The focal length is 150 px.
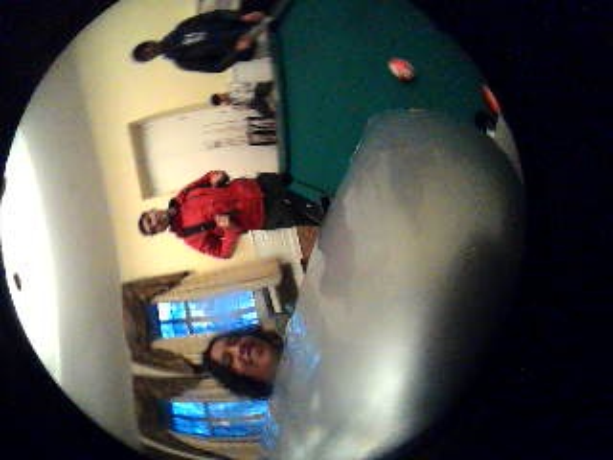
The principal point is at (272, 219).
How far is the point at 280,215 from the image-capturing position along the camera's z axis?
1074 mm

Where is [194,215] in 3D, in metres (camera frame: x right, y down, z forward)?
(-0.555, -0.030, 0.988)

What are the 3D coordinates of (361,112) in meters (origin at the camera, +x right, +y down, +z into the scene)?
(0.255, -0.310, 0.323)

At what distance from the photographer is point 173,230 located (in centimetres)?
99.6

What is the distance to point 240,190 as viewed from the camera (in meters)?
1.04

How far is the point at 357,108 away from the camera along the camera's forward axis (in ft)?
1.08

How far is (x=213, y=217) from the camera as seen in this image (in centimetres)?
98.4

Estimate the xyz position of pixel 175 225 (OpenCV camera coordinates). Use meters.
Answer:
(-0.729, 0.040, 0.996)

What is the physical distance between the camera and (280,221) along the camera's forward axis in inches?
43.14

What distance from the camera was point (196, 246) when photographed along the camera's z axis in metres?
1.00

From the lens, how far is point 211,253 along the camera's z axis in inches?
40.23

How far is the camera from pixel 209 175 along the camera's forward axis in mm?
1103
